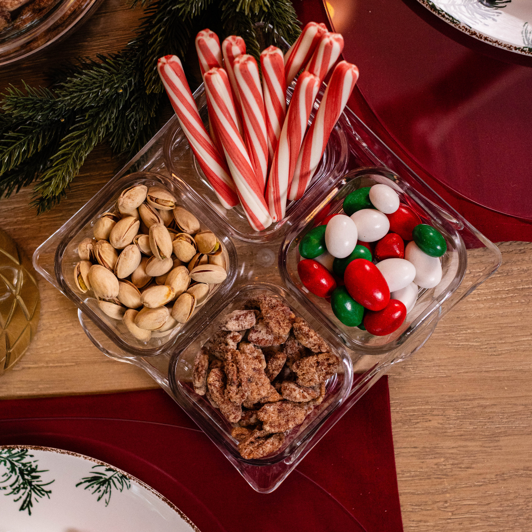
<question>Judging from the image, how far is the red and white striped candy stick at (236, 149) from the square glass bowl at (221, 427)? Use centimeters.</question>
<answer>Roughly 17.2 cm.</answer>
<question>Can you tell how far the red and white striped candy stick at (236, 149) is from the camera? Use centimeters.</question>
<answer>About 33.7 cm.</answer>
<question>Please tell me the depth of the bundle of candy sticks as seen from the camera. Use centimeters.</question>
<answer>I'd estimate 33.2 cm.</answer>
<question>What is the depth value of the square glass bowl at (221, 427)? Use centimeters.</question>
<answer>Approximately 39.1 cm.</answer>
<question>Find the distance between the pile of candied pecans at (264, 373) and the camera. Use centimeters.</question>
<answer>That's 38.0 cm.</answer>
